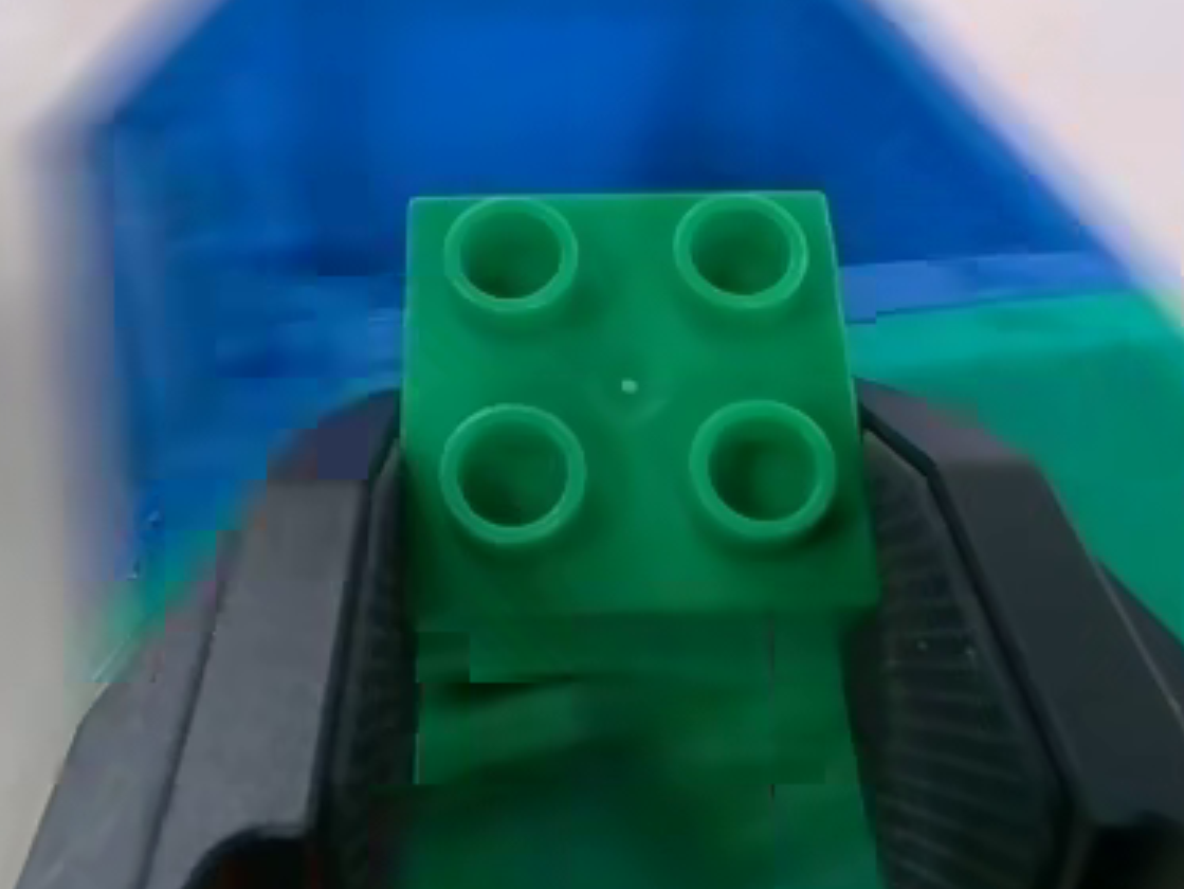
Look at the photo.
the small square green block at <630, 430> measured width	3 cm
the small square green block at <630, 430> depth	8 cm
